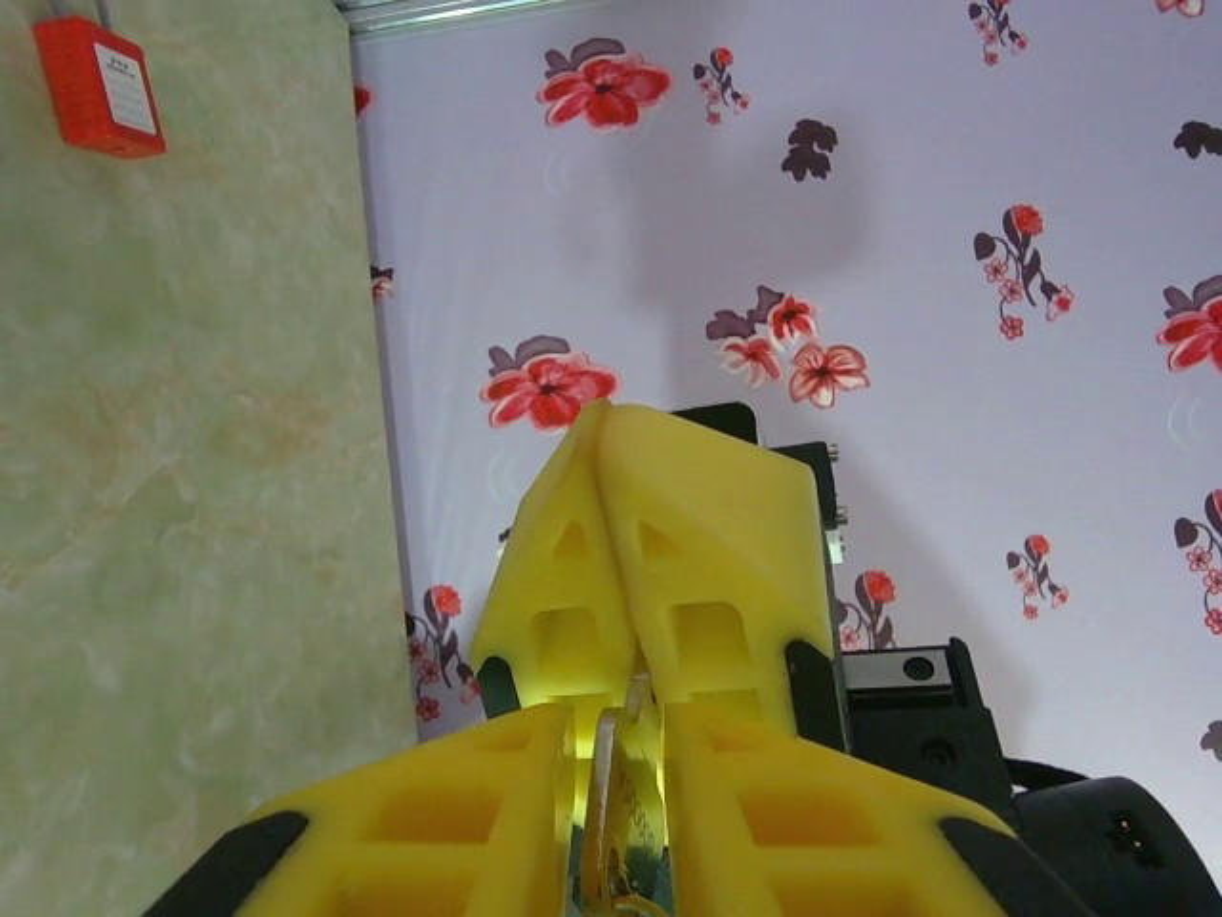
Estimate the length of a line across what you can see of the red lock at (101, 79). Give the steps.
True span: about 4.3 cm
Edge pixels: (50, 93), (148, 67)
Span in the image = sqrt((148 - 50)^2 + (93 - 67)^2) = 101 px
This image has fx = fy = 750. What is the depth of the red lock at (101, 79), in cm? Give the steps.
Distance = focal length * true span / span in the image = 750 * 4.3 / 101 = 31.9 cm
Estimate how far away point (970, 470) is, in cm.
63.9
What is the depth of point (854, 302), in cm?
65.3
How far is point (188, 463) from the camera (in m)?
0.357
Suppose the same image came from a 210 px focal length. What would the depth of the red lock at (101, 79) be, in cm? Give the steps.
Distance = focal length * true span / span in the image = 210 * 4.3 / 101 = 8.9 cm
